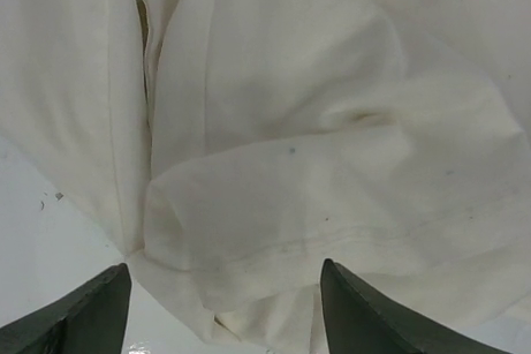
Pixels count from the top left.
From the hand's current position, the cloth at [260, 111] is to the right.
